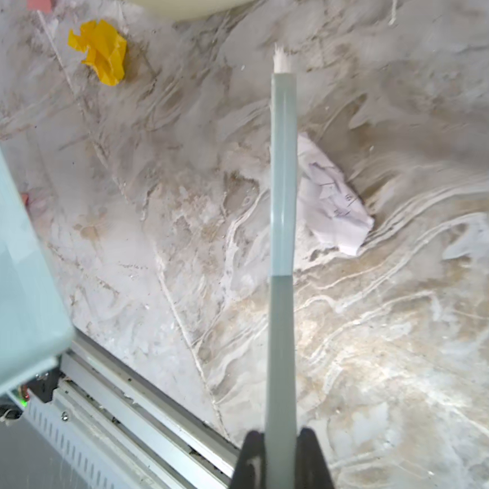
The vertical direction in the picture that takes the white crumpled scrap near x=331, y=203 to the yellow paper scrap near x=100, y=51 is up.
To place the yellow paper scrap near x=100, y=51 at the white crumpled scrap near x=331, y=203, the robot would have to move it horizontally to the right in the image.
